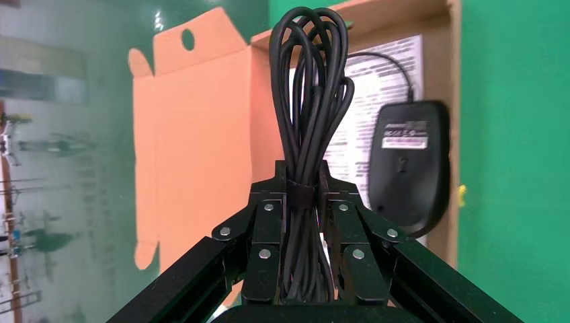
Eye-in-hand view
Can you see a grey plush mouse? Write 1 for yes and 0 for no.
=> 0
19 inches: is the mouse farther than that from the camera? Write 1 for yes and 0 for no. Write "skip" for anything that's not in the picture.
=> 0
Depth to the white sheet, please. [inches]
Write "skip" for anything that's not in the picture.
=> Roughly 9.5 inches from the viewpoint.
